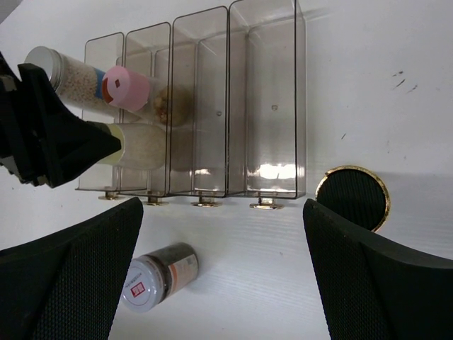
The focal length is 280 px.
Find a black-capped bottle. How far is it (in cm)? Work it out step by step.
Location: (352, 198)
Edges: (325, 175), (388, 212)
Size in pixels = √((388 − 325)² + (212 − 175)²) = 73 px
Physical size ≈ 4.0 cm
Distance = focal length × physical size / size in pixels = 280 × 4.0 / 73 = 15.3 cm
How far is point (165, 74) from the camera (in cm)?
42.7
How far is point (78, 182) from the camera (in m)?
0.484
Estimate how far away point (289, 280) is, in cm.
34.3
